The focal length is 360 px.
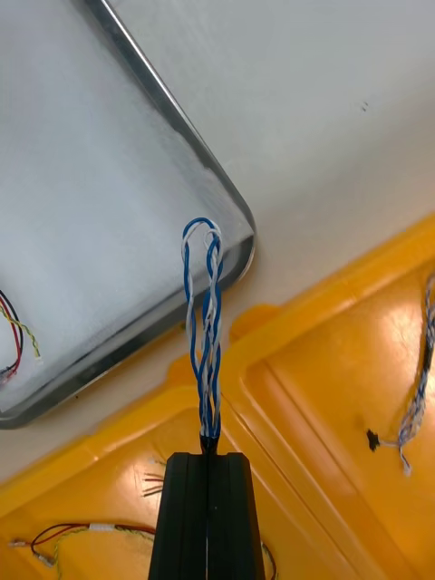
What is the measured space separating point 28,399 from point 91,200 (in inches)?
6.20

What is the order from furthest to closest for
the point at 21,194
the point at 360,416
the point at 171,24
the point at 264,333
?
the point at 360,416 → the point at 21,194 → the point at 171,24 → the point at 264,333

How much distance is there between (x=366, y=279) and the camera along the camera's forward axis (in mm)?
186

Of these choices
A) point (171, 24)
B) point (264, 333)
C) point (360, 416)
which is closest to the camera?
point (264, 333)

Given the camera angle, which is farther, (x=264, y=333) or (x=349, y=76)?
(x=349, y=76)

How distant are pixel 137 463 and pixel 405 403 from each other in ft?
0.727

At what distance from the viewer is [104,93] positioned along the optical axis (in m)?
0.227

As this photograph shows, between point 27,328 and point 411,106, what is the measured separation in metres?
0.307

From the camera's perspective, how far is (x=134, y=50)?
0.676ft

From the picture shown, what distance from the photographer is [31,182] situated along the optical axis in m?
0.245

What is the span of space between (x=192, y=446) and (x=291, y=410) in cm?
8.7

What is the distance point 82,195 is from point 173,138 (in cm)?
7.3

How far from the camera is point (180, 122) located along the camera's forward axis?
0.206m

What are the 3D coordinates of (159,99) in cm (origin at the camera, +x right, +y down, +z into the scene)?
(-3.0, -11.1, 20.7)

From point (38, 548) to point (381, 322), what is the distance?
0.368 meters

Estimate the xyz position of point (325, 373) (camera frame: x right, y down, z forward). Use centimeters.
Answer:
(8.8, 6.4, 27.1)

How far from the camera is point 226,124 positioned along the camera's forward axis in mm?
231

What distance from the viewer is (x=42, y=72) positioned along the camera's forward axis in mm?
226

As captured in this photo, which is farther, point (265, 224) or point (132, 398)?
point (132, 398)

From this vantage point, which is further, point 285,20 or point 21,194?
point 21,194

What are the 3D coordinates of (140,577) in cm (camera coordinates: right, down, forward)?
(-6.5, 27.3, 33.5)

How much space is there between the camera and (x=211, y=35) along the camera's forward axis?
0.218 metres

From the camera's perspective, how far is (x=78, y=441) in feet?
0.751
